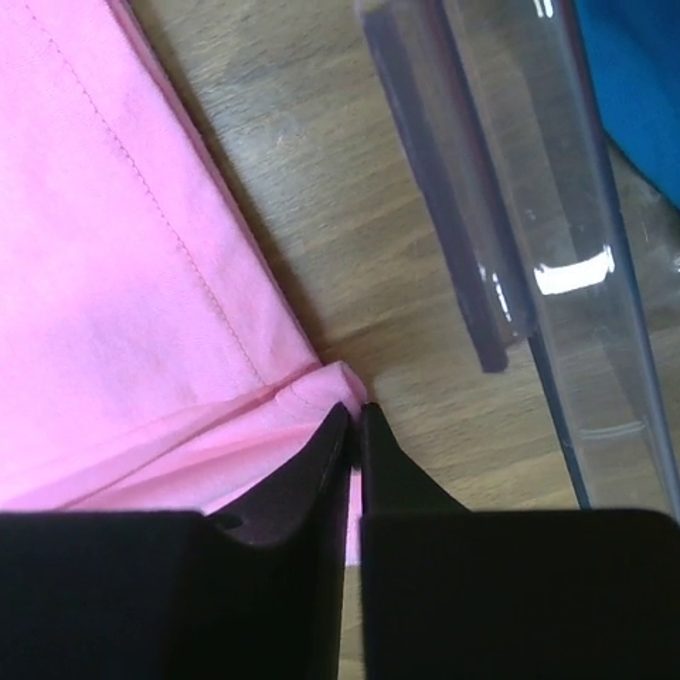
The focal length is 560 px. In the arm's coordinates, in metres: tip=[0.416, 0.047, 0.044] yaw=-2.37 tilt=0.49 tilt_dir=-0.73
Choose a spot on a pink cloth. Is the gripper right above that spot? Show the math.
Pink cloth: pixel (116, 357)
Where the gripper would land: (361, 384)
Gap right in the image ≈ -0.073 m
Gap up in the image ≈ 0.010 m
Image right, in the arm's axes = (cos(yaw), sin(yaw)) = (cos(-2.37), sin(-2.37)) = (-0.717, -0.697)
Image up, in the arm's axes = (-sin(yaw), cos(yaw)) = (0.697, -0.717)
Move = gap right × image right + gap up × image up = -0.073 × (-0.717, -0.697) + 0.010 × (0.697, -0.717) = (0.059, 0.044) m
Target = tip + move = (0.416, 0.047) + (0.059, 0.044) = (0.475, 0.091) m
Length of the move = √(0.059² + 0.044²) = 0.074 m
Lined up (within 0.02 m)? 0.074 ≥ 0.02, so no
